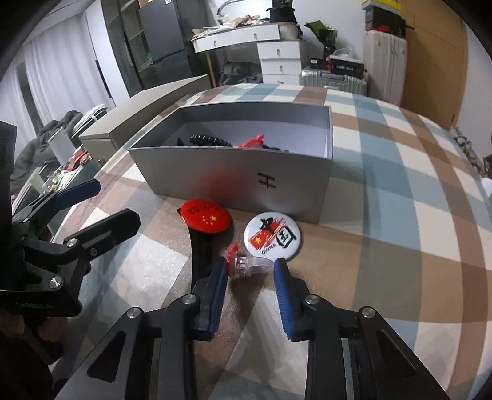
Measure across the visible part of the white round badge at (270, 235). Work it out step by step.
Actual size ≈ 4.3 cm
Edge pixels: (245, 228), (299, 243)
Size in pixels = √((299 - 245)² + (243 - 228)²) = 56 px
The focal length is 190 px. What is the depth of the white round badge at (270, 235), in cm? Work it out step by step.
Distance from the camera = focal length · actual size / size in pixels = 190 · 4.3 / 56 = 14.6 cm
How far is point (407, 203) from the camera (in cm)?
14.7
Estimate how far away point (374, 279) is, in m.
0.11
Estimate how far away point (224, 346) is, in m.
0.10
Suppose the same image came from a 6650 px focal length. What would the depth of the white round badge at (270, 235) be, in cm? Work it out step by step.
Distance from the camera = focal length · actual size / size in pixels = 6650 · 4.3 / 56 = 510.6 cm
